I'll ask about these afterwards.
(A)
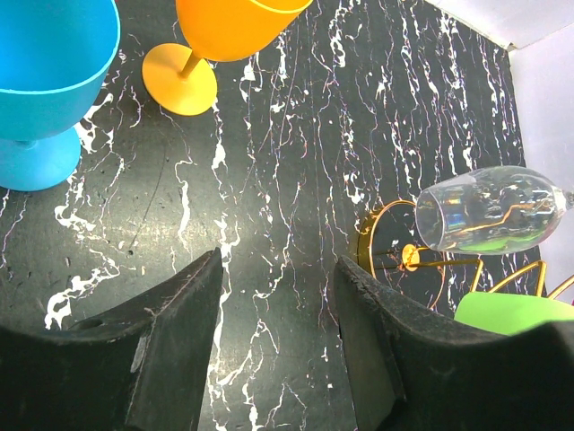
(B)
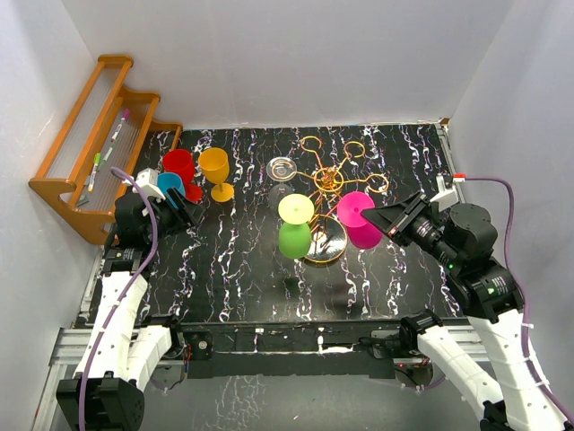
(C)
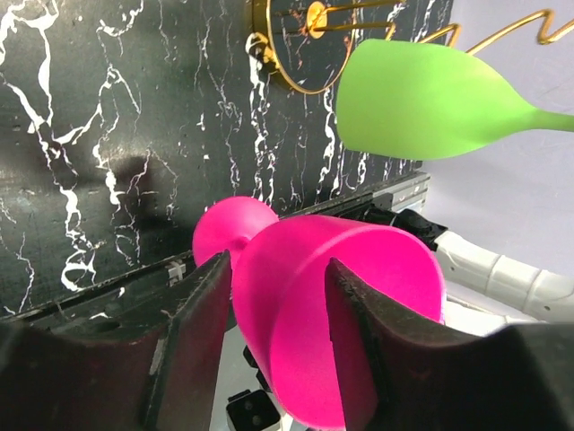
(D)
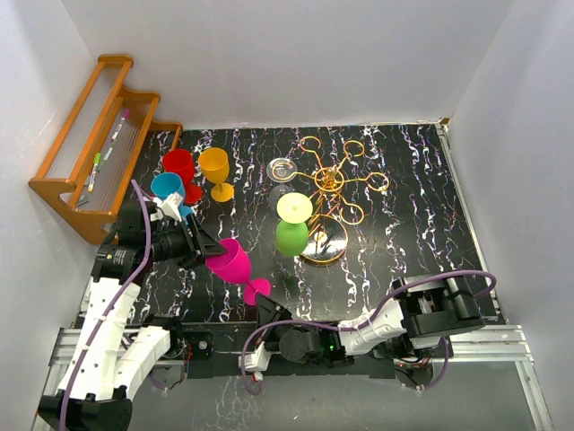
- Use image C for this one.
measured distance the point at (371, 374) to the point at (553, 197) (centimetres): 79.4
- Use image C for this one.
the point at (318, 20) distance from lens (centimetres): 38.6
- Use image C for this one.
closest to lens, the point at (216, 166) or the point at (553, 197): point at (216, 166)
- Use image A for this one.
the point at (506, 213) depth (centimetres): 25.4
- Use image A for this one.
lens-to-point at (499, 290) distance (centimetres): 61.4
